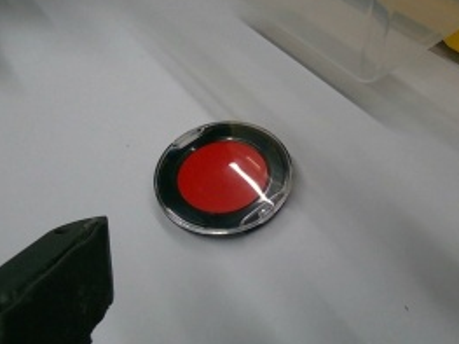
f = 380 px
<question>How wide is the round compact from the gripper's point of view? Use centimetres. Format: JSON</question>
<answer>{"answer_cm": 6.0}</answer>
<question>How far back from the lens is the round compact? Use centimetres. Format: JSON</question>
<answer>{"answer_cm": 17.1}</answer>
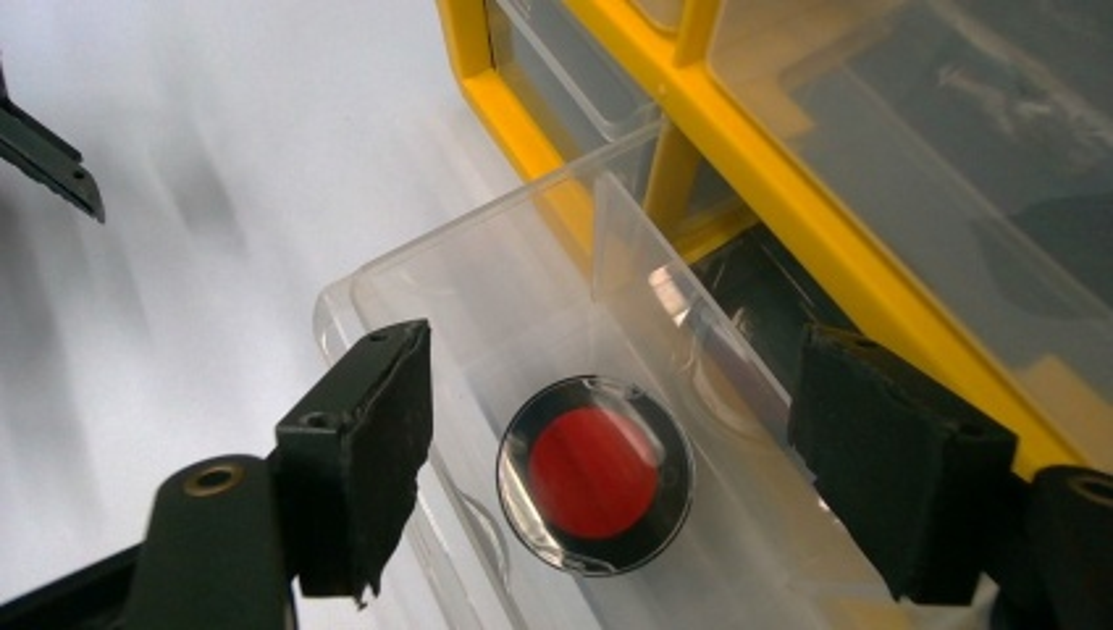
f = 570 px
<question>How far back from the lens is the round compact? Use centimetres. Format: JSON</question>
<answer>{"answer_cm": 17.9}</answer>
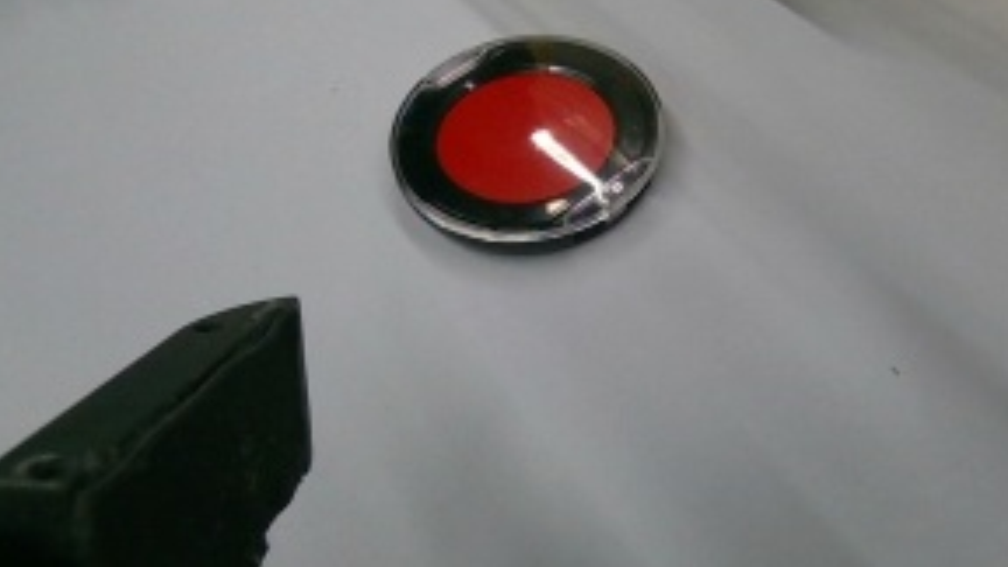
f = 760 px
<question>How far back from the lens is the round compact? Use centimetres. Format: JSON</question>
<answer>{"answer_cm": 17.1}</answer>
